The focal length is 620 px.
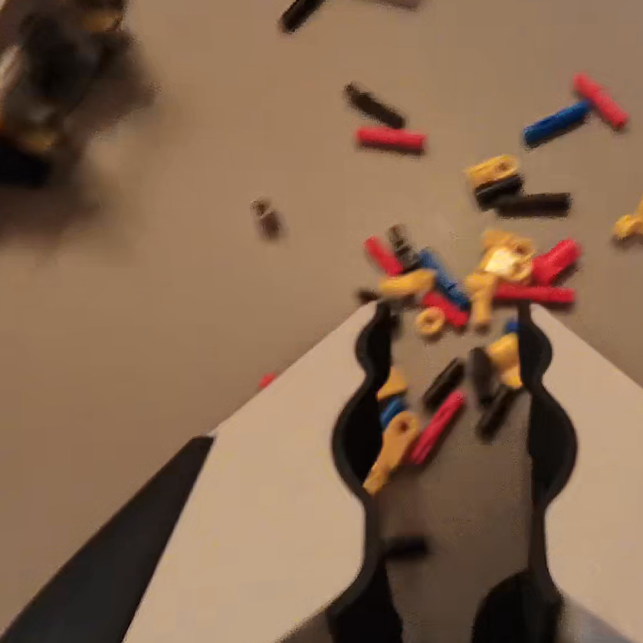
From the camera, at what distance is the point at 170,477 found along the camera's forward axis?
0.303 ft

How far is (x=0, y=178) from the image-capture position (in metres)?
0.238

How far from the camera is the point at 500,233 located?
18.5 cm

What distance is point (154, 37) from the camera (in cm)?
25.5

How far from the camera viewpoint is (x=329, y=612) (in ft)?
0.221

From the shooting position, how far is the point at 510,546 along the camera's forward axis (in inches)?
6.13

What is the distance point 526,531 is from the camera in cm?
15.6

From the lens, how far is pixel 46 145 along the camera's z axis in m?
0.227
